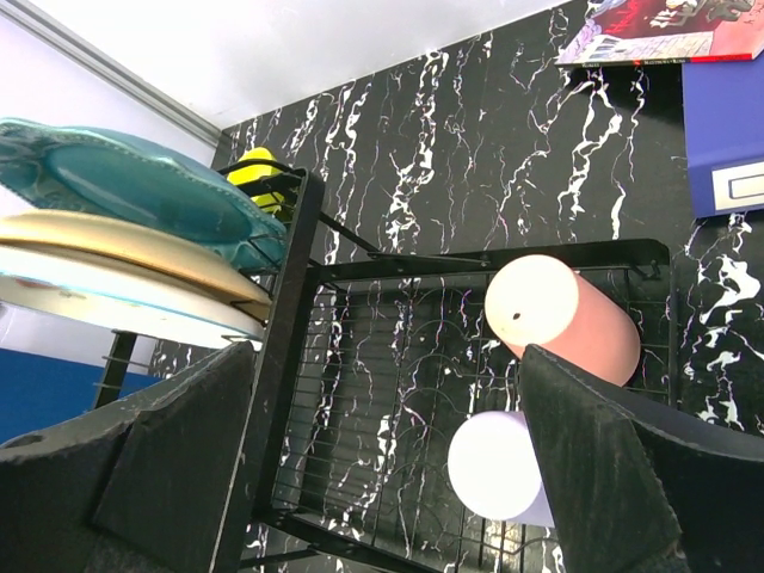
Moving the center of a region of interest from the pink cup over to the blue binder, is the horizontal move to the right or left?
right
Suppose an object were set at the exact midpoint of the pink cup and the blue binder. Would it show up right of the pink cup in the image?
yes
